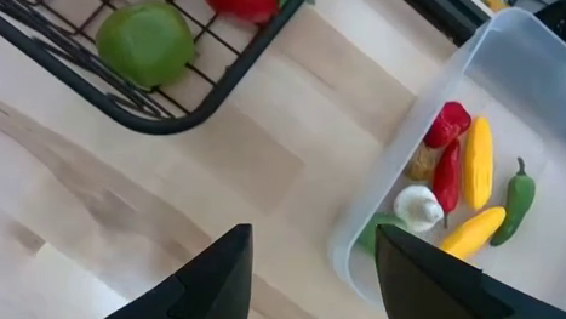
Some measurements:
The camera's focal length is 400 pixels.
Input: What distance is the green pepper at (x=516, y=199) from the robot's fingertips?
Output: around 219 millimeters
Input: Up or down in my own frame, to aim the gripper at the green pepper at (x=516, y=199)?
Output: down
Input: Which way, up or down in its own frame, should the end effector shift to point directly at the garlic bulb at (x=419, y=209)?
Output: down
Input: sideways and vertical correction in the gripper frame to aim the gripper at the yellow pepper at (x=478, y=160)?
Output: right: 119 millimeters and down: 26 millimeters
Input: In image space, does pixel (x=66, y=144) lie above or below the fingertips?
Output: above
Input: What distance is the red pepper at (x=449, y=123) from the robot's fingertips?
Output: around 181 millimeters
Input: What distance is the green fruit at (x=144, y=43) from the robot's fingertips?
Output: around 158 millimeters
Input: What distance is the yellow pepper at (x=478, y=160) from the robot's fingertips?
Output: around 198 millimeters
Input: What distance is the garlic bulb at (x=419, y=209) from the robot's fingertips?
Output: around 157 millimeters
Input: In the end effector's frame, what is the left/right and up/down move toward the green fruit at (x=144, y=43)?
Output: left: 85 millimeters and up: 49 millimeters
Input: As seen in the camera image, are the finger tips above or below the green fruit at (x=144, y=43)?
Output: below
